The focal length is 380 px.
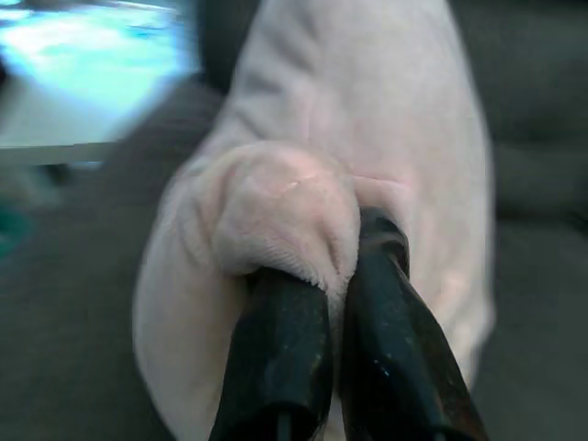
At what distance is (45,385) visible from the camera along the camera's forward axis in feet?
0.788

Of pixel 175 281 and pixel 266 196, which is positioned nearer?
pixel 266 196

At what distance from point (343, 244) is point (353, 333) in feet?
0.049

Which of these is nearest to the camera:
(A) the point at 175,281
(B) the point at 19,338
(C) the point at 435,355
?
(C) the point at 435,355

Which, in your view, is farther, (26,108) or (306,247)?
(26,108)

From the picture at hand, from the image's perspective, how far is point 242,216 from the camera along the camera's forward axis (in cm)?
6.7

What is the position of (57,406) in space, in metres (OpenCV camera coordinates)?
(-0.153, 0.119, 0.234)

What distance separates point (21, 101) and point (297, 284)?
3.499 feet

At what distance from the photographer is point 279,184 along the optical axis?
0.068 metres

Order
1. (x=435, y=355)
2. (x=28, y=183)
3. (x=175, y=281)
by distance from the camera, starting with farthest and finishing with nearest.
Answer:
(x=28, y=183) → (x=175, y=281) → (x=435, y=355)

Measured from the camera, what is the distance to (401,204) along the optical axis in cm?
10.1

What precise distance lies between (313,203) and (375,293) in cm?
1.9

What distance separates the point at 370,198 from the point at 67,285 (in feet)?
0.923

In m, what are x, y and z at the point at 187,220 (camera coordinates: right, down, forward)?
(-0.025, 0.000, 0.083)

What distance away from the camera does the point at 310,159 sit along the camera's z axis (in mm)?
75

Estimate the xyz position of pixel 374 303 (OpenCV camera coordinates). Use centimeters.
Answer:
(1.2, 1.4, 6.0)

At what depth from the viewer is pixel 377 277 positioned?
63 millimetres

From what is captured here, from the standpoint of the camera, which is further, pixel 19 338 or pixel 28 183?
pixel 28 183

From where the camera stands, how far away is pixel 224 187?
77 mm

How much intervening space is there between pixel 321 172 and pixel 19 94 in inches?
42.64

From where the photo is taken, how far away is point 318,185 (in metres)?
0.069

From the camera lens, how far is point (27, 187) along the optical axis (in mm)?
846
